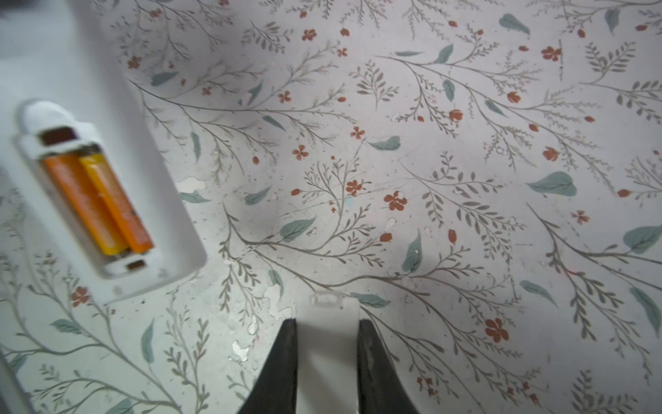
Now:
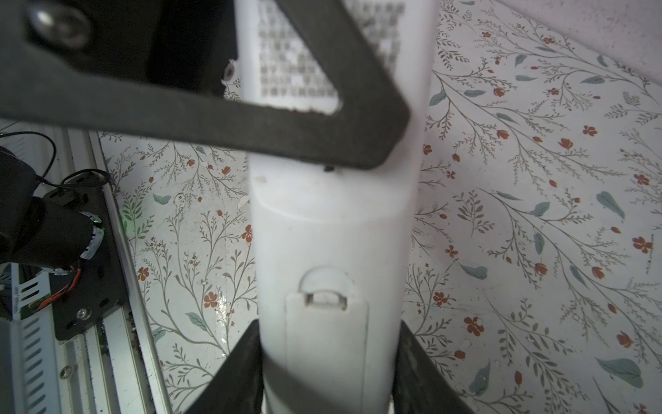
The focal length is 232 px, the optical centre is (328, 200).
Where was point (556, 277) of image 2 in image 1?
[473, 117]
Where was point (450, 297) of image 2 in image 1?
[364, 181]
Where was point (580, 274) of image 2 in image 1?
[494, 105]
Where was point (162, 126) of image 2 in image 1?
moved
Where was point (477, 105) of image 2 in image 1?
out of view
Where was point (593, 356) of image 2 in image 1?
[523, 182]
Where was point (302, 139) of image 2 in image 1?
moved
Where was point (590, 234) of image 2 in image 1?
[500, 62]
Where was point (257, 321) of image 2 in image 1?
moved
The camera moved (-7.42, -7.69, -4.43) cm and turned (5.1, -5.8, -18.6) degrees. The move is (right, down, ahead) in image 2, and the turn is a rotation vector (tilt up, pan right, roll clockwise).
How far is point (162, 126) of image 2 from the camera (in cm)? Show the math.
Same point in image 1: it moved, so can't triangulate
Depth: about 4.7 cm
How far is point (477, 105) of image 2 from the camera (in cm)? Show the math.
Same point in image 1: out of view, so can't triangulate
Depth: about 33.5 cm
